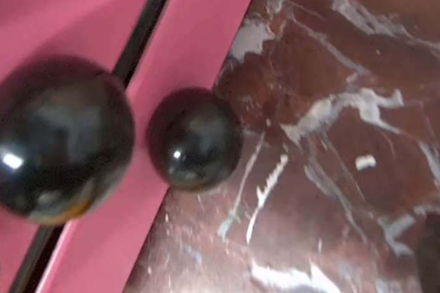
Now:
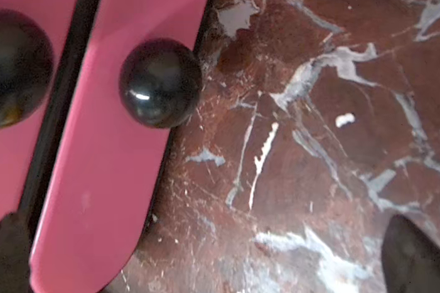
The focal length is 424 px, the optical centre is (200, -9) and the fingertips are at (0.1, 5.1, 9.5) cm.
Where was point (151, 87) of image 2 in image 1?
[189, 145]
